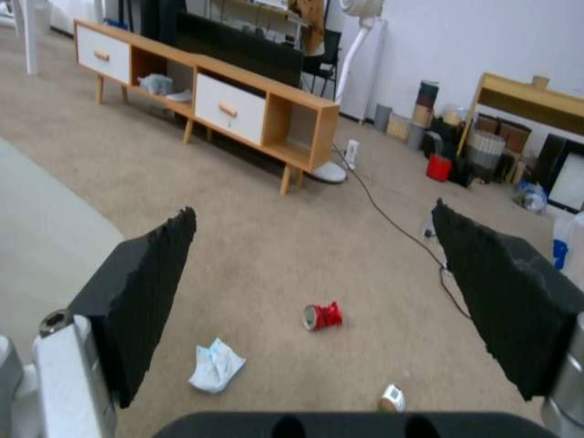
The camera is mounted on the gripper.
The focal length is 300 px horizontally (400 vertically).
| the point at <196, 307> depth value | 84 centimeters |
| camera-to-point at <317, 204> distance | 161 centimeters |
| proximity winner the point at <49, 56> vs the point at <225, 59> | the point at <225, 59> |
